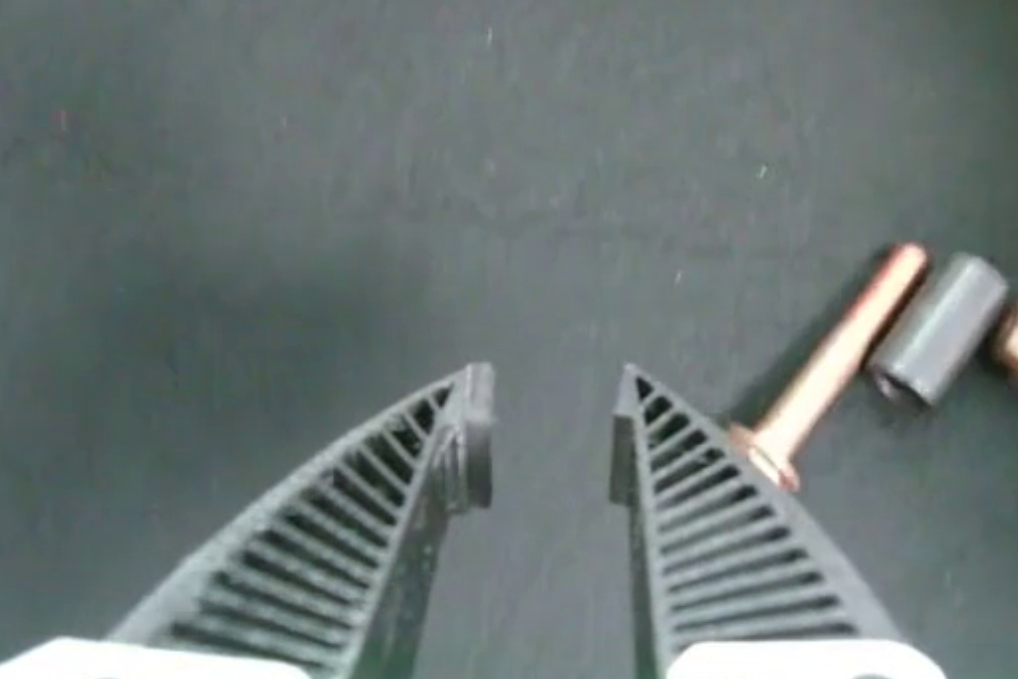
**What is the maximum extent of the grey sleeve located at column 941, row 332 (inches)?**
1.4 in

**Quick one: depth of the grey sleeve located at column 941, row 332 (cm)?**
20.4 cm

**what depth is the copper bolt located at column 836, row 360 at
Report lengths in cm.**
20.9 cm

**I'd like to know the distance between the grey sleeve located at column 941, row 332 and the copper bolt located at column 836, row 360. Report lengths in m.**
0.024 m

